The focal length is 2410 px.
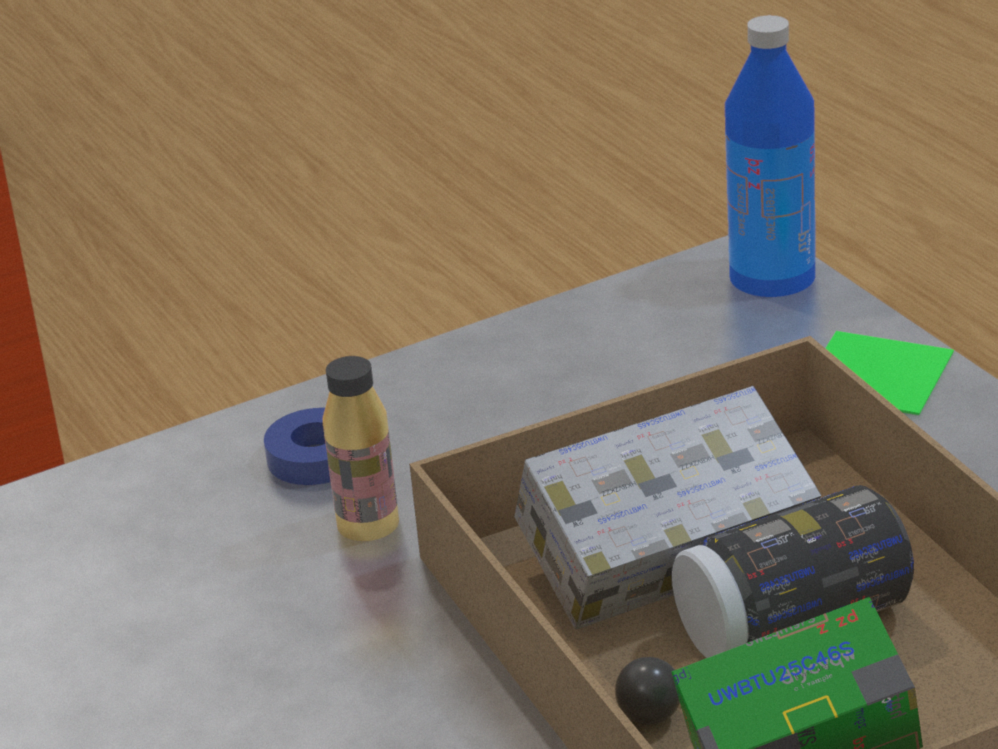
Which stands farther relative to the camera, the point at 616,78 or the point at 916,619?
the point at 616,78

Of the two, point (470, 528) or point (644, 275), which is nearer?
point (470, 528)

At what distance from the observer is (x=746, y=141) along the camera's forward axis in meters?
1.78

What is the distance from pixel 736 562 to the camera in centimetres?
143.2

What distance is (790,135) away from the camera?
1776 millimetres

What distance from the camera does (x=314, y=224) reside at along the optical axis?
3974 millimetres

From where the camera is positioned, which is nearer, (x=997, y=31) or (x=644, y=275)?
(x=644, y=275)

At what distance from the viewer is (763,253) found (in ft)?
6.00

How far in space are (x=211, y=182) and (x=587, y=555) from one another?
275.7 cm

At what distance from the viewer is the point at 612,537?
1.48 metres

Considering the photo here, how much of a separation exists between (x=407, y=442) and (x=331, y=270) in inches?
84.49

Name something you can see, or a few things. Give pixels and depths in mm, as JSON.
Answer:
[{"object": "jar", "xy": [792, 569], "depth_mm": 1435}, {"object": "box", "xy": [653, 499], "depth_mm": 1496}]

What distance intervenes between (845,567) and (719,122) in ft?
9.18

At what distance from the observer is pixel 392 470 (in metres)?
1.60

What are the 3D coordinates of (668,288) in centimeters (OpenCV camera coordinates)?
(13.1, -6.7, 187.0)

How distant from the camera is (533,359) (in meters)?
1.79

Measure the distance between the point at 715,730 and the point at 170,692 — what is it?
381 millimetres

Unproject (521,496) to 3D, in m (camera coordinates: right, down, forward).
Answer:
(0.015, 0.077, 1.529)
